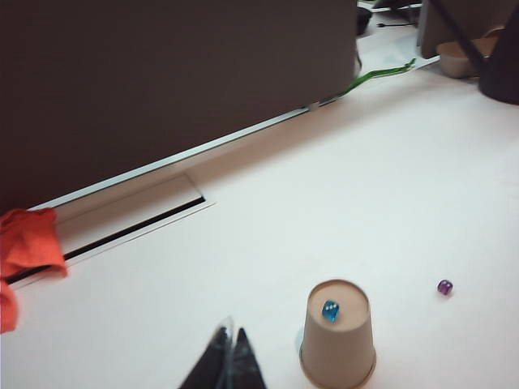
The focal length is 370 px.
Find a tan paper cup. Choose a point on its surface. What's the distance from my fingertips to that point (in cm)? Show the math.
Where the fingertips would meet: at (230, 343), depth ≈ 9.5 cm
Tan paper cup: at (337, 352), depth ≈ 31.1 cm
Forward = object depth - fingertip depth = 31.1 - 9.5 = 21.6 cm
Right of the fingertips ≈ 6.9 cm
Down from the fingertips ≈ 9.4 cm
Total distance = √(forward² + right² + down²) = √(21.6² + 6.9² + 9.4²) = 24.5 cm
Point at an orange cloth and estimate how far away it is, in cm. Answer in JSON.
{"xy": [29, 245], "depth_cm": 50.8}
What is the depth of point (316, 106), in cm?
78.7
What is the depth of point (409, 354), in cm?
37.1
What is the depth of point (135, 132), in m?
0.598
